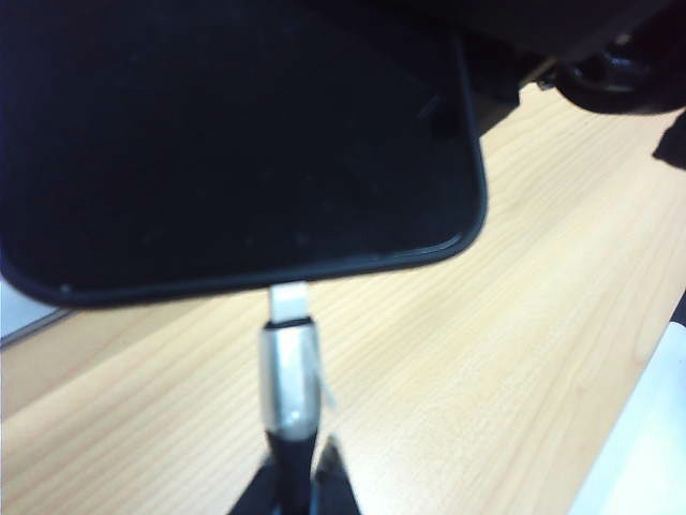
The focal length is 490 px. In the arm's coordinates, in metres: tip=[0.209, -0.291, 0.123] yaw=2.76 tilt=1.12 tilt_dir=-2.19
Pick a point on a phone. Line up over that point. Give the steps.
Phone: at (198, 147)
Going straight down, the gripper lands at: (205, 498)
Offset right in the image ≈ -0.033 m
Offset up in the image ≈ 0.036 m
Image right, in the arm's axes = (cos(yaw), sin(yaw)) = (cos(2.76), sin(2.76)) = (-0.928, 0.372)
Image up, in the arm's axes = (-sin(yaw), cos(yaw)) = (-0.372, -0.928)
Move = offset right × image right + offset up × image up = -0.033 × (-0.928, 0.372) + 0.036 × (-0.372, -0.928) = (0.017, -0.046) m
Target = tip + move = (0.209, -0.291) + (0.017, -0.046) = (0.226, -0.337) m
Distance to move = √(0.017² + (-0.046)²) = 0.049 m
Lined up already (within 0.02 m)? 0.049 ≥ 0.02, so no
